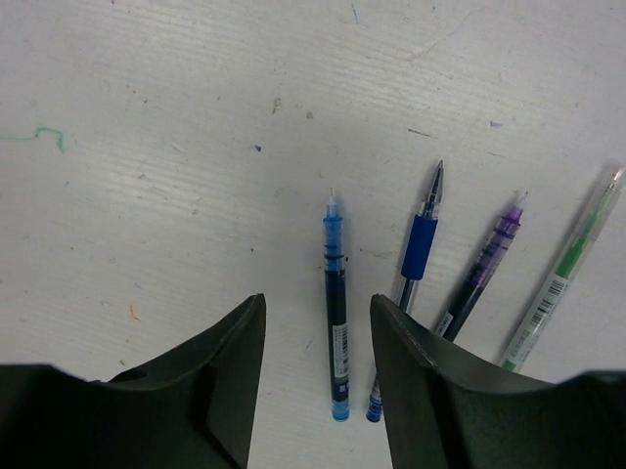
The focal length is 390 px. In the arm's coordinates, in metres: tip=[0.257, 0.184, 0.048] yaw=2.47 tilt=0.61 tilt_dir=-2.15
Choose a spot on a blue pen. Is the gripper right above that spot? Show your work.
Blue pen: at (334, 253)
Where the gripper would land: (322, 260)
Error right in the image ≈ 0.005 m
Error up in the image ≈ 0.003 m
Image right, in the arm's axes = (cos(yaw), sin(yaw)) = (cos(2.47), sin(2.47)) = (-0.783, 0.622)
Image up, in the arm's axes = (-sin(yaw), cos(yaw)) = (-0.622, -0.783)
Move = error right × image right + error up × image up = 0.005 × (-0.783, 0.622) + 0.003 × (-0.622, -0.783) = (-0.006, 0.001) m
Target = tip + move = (0.257, 0.184) + (-0.006, 0.001) = (0.251, 0.185) m
Distance to move = √((-0.006)² + 0.001²) = 0.006 m
Lined up (within 0.02 m)? 0.006 < 0.02, so yes
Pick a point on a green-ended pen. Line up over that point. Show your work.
Green-ended pen: at (601, 204)
Where the gripper would land: (322, 260)
Error right in the image ≈ 0.123 m
Error up in the image ≈ 0.027 m
Image right, in the arm's axes = (cos(yaw), sin(yaw)) = (cos(2.47), sin(2.47)) = (-0.783, 0.622)
Image up, in the arm's axes = (-sin(yaw), cos(yaw)) = (-0.622, -0.783)
Move = error right × image right + error up × image up = 0.123 × (-0.783, 0.622) + 0.027 × (-0.622, -0.783) = (-0.113, 0.055) m
Target = tip + move = (0.257, 0.184) + (-0.113, 0.055) = (0.144, 0.239) m
Distance to move = √((-0.113)² + 0.055²) = 0.126 m
Lined up before the move (within 0.02 m)? 0.126 ≥ 0.02, so no
